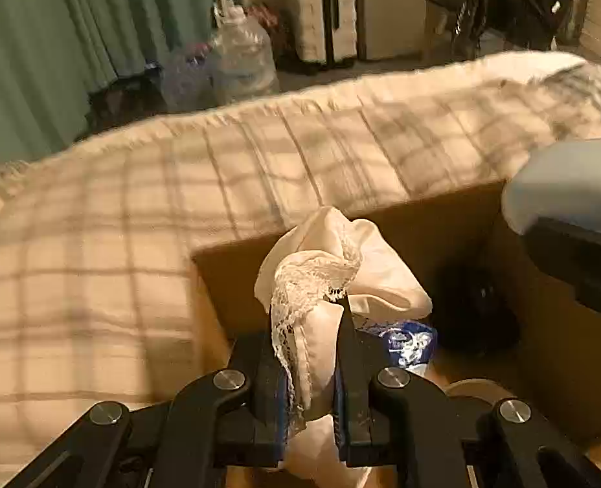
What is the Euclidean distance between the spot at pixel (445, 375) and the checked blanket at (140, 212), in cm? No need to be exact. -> 28 cm
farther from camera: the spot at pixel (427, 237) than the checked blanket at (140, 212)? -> no
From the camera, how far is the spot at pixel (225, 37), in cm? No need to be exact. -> 139 cm
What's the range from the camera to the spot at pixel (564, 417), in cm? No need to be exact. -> 21 cm
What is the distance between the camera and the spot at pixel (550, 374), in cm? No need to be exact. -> 23 cm
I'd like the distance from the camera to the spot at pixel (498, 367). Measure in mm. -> 262 mm
